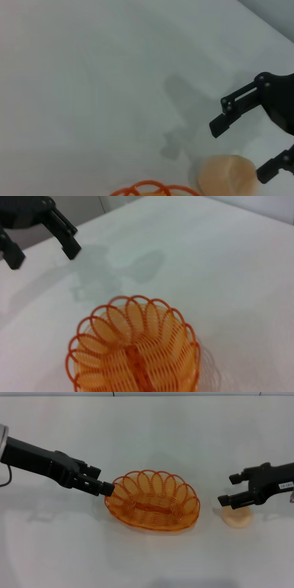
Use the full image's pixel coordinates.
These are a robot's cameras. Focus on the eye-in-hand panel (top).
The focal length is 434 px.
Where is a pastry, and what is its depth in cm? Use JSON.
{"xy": [228, 178], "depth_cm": 44.0}
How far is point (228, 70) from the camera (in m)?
0.66
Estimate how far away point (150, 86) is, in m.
0.54
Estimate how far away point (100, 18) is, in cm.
59.0
